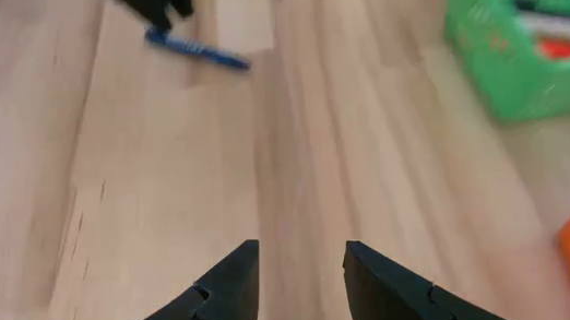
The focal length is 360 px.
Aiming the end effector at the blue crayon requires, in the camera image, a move up.
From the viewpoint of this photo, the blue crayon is 0.262m away.
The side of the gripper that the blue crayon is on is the left.
